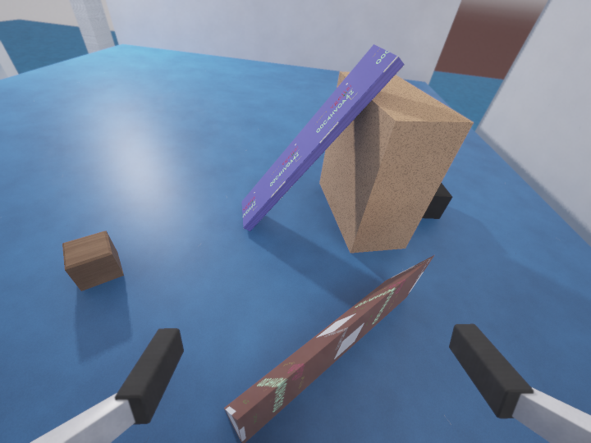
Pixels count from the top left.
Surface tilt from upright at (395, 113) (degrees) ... 89°
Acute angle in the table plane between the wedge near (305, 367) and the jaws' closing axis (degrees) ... 38°
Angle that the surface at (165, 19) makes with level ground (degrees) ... 90°
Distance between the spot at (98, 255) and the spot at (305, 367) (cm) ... 16 cm
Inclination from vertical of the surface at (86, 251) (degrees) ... 90°
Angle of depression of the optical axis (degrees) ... 42°
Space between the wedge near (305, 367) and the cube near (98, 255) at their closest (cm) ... 13 cm
